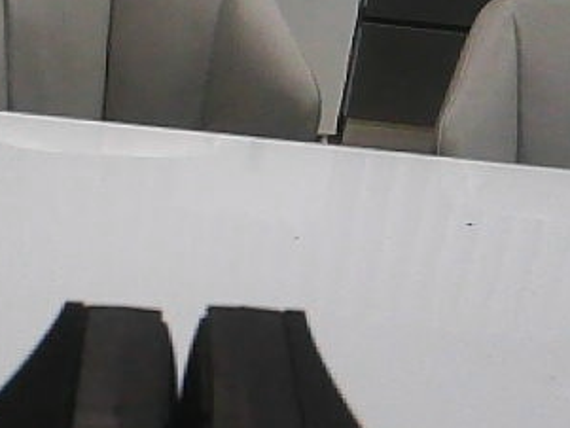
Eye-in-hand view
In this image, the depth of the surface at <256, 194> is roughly 0.77 m.
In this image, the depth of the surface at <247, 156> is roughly 0.86 m.
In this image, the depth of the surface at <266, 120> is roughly 1.11 m.
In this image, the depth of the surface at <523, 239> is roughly 0.77 m.
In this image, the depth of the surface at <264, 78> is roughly 1.11 m.
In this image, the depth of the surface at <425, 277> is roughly 0.67 m.
